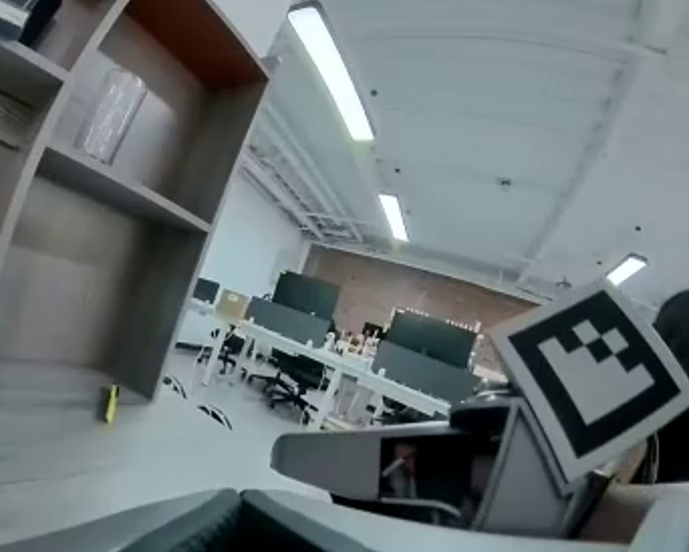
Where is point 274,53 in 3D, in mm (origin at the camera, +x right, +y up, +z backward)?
(-424, 1785, -2190)

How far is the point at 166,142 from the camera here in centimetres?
43.0

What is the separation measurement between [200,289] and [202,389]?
104.2 cm

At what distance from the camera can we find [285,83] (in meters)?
2.52

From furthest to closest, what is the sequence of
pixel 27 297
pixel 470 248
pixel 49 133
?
1. pixel 470 248
2. pixel 27 297
3. pixel 49 133

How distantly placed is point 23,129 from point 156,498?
436 millimetres

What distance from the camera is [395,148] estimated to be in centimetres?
309.5

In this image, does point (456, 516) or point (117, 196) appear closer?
point (456, 516)

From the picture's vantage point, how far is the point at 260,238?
4.51 m

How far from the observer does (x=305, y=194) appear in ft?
14.50

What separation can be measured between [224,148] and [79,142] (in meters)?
0.22

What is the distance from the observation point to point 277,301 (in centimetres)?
268.9

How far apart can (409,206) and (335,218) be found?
3.665 feet

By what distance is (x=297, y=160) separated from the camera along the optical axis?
357.0 cm

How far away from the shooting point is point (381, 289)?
5.09 meters

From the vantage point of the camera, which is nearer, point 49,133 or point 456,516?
point 456,516

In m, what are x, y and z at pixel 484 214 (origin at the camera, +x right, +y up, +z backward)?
(1.644, 0.728, -3.703)

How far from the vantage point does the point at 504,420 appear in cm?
10.2

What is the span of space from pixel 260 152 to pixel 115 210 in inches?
145.43

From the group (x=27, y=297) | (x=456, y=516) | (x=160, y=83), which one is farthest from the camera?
(x=160, y=83)

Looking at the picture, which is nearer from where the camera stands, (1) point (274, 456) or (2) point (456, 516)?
(2) point (456, 516)

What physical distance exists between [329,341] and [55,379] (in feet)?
7.36

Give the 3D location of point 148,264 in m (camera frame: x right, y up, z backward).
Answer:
(-0.310, 0.028, -0.423)
